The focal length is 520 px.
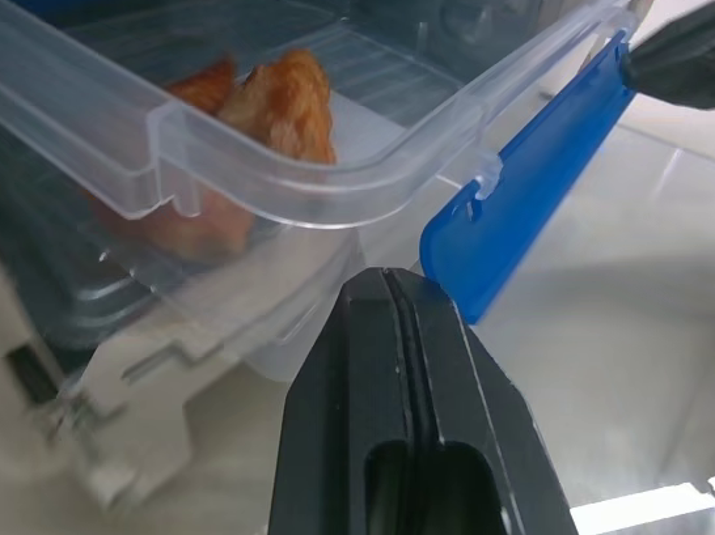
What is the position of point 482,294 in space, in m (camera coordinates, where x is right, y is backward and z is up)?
(0.027, -0.111, -0.006)

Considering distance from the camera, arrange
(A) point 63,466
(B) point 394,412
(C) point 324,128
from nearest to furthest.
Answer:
(B) point 394,412 → (A) point 63,466 → (C) point 324,128

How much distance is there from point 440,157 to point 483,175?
2.1 centimetres

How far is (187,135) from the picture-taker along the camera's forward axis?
78 mm

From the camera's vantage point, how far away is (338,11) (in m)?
0.282

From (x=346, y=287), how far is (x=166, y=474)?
0.083 meters

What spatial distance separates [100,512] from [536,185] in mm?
136

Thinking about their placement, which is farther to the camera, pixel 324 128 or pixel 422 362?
pixel 324 128

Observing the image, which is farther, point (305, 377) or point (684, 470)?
point (684, 470)

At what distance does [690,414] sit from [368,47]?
0.724 feet

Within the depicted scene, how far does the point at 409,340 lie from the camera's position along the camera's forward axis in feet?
0.228

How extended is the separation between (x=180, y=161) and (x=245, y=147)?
0.44 inches

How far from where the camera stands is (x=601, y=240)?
0.234 m

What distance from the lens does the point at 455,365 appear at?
0.066 meters

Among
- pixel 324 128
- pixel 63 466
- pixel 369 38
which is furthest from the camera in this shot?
pixel 369 38

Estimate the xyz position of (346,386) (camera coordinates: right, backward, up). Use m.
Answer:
(-0.001, -0.063, -0.014)

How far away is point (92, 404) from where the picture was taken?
119mm

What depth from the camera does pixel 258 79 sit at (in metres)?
0.188

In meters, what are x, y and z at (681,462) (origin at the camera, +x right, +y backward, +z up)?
(0.101, -0.162, -0.061)

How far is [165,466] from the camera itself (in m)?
0.128

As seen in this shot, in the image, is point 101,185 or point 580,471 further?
point 580,471

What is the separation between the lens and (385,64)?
0.856ft
